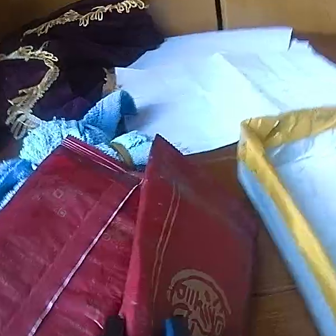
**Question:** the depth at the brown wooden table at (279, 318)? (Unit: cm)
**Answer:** approx. 16.4 cm

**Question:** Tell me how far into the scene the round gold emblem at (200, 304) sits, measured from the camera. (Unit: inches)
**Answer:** approx. 5.3 in

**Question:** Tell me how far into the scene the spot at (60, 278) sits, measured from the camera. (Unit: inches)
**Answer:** approx. 5.5 in

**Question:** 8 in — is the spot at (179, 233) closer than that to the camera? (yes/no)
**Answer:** yes

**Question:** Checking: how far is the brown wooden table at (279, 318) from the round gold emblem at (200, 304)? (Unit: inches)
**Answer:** approx. 2.3 in

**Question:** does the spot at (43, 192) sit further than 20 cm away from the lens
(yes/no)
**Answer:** no

